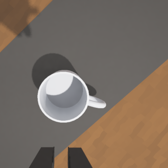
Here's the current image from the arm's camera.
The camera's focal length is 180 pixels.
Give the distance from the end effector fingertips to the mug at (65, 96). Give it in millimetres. 273 millimetres
